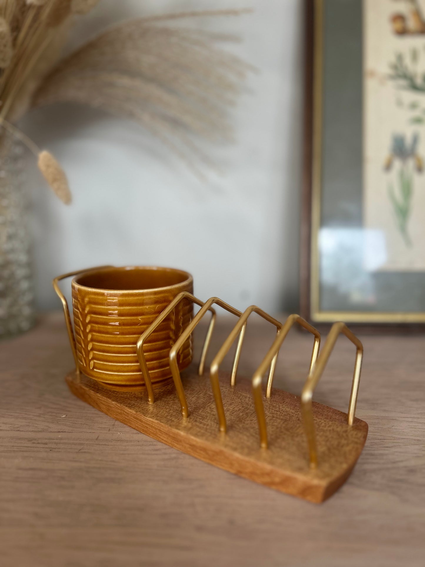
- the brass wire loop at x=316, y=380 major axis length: 3.2 in
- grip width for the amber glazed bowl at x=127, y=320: 3.3 in
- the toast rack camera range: 17.2 in
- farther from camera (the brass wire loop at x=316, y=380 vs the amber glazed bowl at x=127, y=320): the amber glazed bowl
